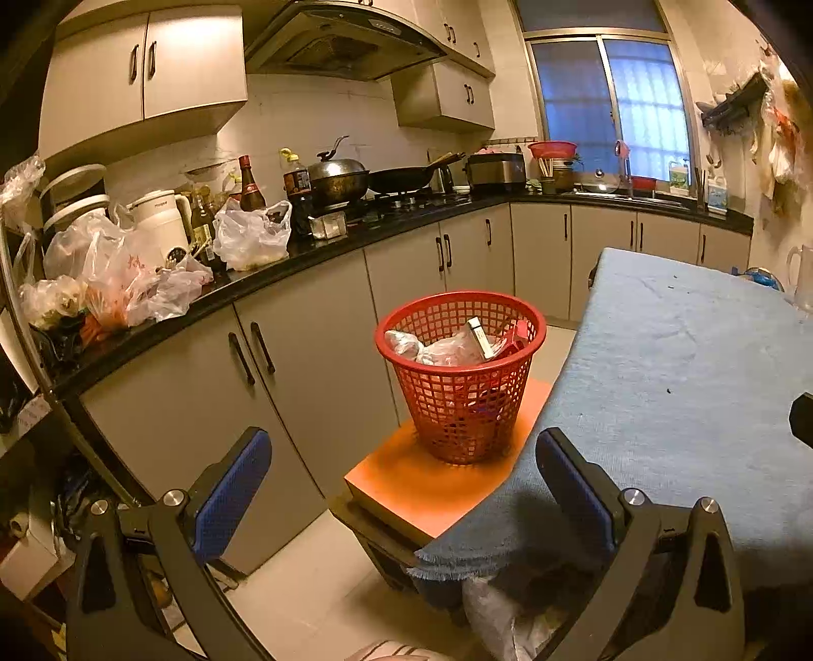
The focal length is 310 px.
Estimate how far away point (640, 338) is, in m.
0.288
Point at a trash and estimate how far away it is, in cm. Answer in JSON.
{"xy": [249, 239], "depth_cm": 60.5}
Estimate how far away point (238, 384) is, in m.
0.619
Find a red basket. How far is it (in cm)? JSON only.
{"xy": [464, 409], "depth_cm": 33.6}
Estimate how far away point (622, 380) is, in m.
0.237
